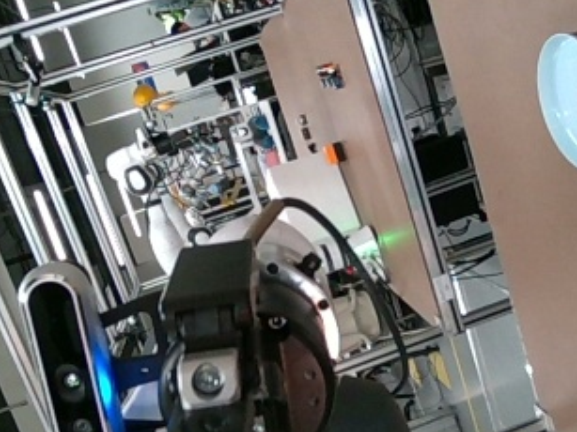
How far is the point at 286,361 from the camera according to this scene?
0.323 metres

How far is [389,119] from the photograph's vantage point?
6.889ft

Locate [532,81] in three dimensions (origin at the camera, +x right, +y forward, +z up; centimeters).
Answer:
(36.6, 106.9, 20.1)

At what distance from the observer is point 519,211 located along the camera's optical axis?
1277 millimetres

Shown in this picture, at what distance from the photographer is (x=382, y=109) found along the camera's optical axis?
2106 mm

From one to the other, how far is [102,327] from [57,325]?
0.019 meters

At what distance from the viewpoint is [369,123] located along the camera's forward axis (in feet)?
7.592

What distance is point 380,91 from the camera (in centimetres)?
208.2

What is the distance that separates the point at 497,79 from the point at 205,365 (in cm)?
104.8

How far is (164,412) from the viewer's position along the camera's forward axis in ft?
0.938

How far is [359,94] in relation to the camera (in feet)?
7.562

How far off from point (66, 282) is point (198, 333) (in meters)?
0.076

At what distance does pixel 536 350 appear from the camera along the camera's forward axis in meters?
1.420

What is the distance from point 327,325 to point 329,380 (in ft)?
0.126

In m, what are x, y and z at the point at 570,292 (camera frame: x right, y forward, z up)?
(0.470, 1.173, -0.127)

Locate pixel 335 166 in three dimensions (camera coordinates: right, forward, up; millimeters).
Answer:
(201, 3053, 207)

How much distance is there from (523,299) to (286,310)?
1171 millimetres

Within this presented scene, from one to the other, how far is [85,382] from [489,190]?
3.898 feet
